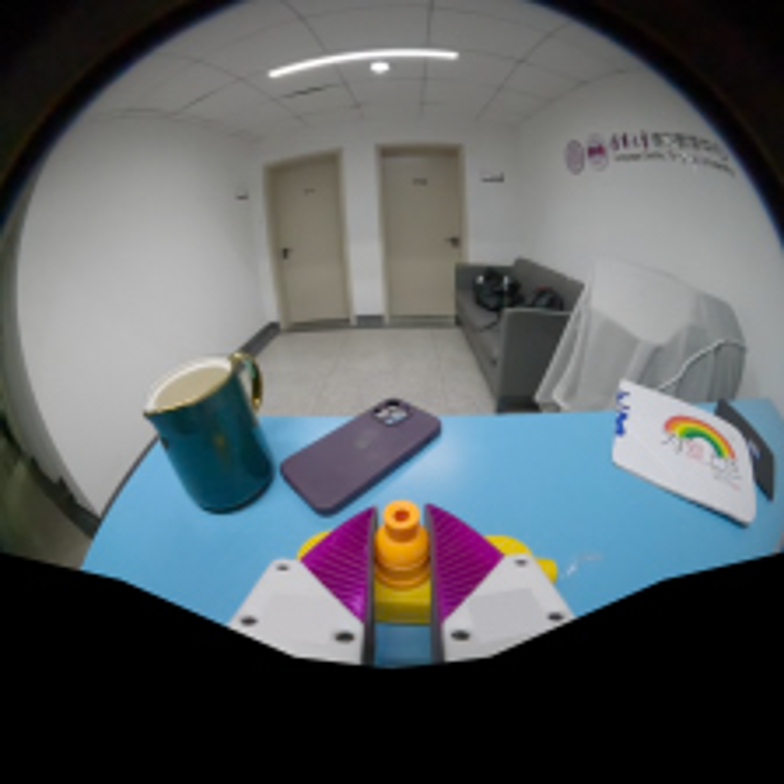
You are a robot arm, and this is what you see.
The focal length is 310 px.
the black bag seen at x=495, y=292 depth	92.4 in
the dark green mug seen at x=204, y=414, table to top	4.5 in
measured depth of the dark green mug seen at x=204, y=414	7.7 in
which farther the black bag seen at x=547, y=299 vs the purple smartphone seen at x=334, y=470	the black bag
